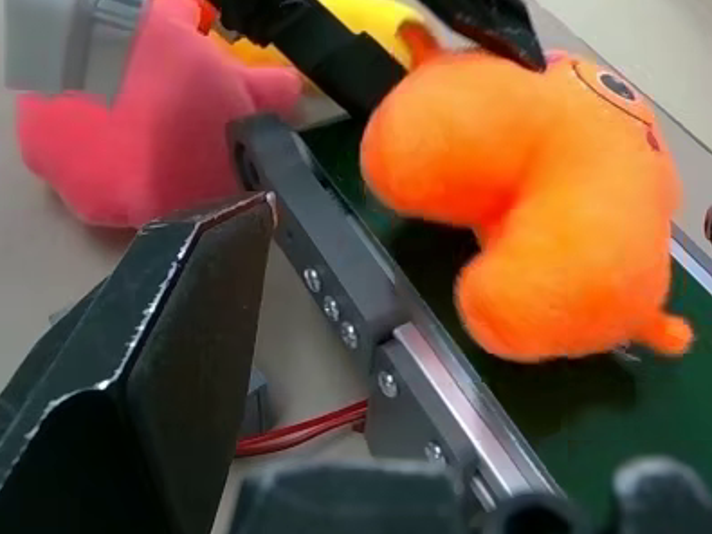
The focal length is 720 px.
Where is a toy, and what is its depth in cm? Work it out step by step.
Position in the image: (550, 163)
Opposite edges: (519, 67), (531, 359)
Apparent span = sqrt((531 - 519)^2 + (359 - 67)^2) = 292 px
True span: about 7.9 cm
Depth = focal length * true span / apparent span = 720 * 7.9 / 292 = 19.5 cm
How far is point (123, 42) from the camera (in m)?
0.157
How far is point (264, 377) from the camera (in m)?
0.225
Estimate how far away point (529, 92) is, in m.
0.194
